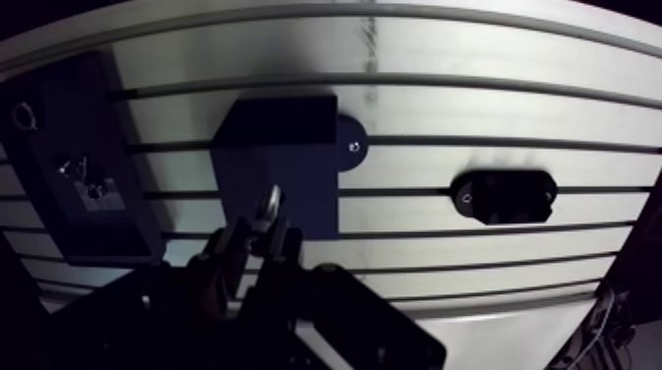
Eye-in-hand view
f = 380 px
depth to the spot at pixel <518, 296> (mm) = 411
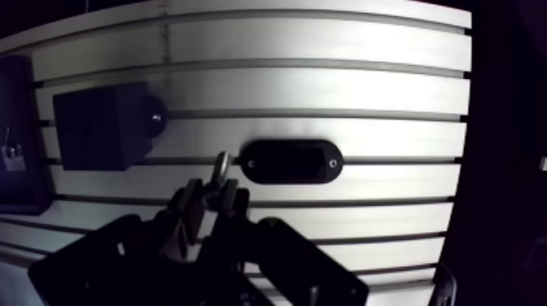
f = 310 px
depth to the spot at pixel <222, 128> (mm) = 315
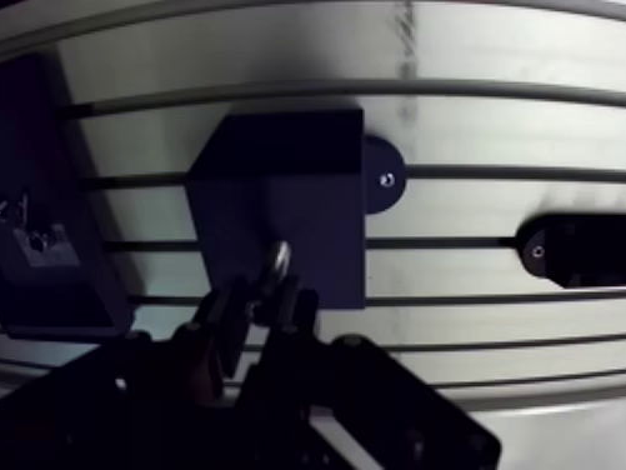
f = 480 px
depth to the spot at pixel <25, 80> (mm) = 221
